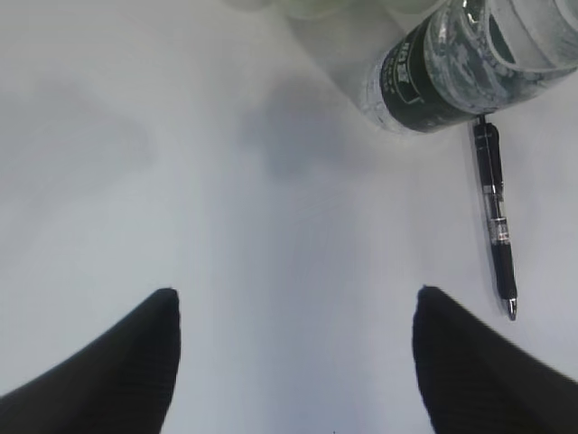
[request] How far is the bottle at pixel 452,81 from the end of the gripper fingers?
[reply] 5.3 inches.
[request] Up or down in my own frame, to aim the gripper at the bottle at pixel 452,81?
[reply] Up.
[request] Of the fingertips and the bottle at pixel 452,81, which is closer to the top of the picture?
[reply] The bottle at pixel 452,81.
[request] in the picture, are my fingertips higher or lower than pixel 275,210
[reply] Lower.
